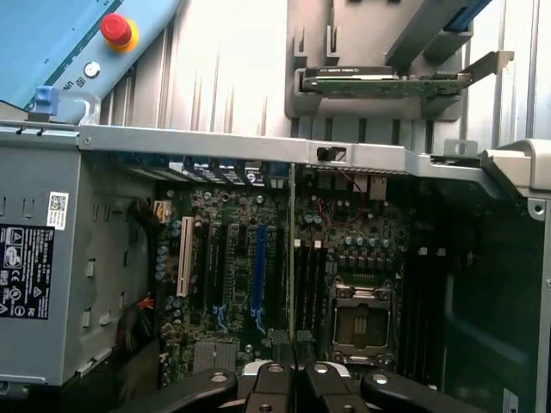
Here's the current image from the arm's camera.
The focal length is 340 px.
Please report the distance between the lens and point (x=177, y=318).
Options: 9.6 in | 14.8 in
14.8 in
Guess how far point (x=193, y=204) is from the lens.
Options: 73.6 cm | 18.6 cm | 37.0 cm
37.0 cm
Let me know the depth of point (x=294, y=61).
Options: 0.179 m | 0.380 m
0.380 m
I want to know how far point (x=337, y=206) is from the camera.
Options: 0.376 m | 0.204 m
0.376 m
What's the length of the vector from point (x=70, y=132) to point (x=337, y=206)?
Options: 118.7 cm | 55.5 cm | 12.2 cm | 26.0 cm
26.0 cm
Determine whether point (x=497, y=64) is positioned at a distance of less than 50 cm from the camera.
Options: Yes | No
Yes
